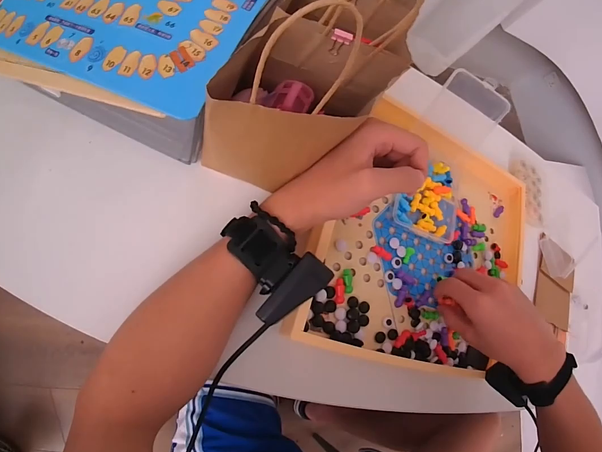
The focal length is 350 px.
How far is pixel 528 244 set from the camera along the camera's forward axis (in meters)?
0.49

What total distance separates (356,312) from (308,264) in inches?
3.94

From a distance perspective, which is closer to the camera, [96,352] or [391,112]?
[96,352]

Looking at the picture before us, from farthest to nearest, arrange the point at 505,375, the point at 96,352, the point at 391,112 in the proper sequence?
the point at 391,112
the point at 505,375
the point at 96,352

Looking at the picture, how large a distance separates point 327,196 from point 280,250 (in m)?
0.06

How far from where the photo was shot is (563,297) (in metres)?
0.48

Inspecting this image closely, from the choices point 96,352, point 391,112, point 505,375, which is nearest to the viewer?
point 96,352

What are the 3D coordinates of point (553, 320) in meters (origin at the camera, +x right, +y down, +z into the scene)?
(0.415, 0.170, 0.457)

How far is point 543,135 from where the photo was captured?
149.8 cm

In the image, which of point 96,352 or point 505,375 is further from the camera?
point 505,375

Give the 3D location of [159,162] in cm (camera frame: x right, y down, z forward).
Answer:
(-13.6, -5.7, 30.8)

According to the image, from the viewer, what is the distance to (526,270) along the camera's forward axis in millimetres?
476

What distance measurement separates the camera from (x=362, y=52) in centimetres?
25.3

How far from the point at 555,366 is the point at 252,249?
32.2cm

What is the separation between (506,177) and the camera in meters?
0.46

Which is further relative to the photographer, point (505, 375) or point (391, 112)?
point (391, 112)

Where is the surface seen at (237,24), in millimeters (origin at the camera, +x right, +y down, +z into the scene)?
(-54, -153, 234)

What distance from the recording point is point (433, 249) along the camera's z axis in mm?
406

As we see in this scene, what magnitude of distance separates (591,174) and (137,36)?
1.77 meters

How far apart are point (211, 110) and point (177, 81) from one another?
3.5cm

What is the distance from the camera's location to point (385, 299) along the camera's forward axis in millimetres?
366

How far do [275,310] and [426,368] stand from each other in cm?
19.3

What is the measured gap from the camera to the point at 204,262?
0.856 feet
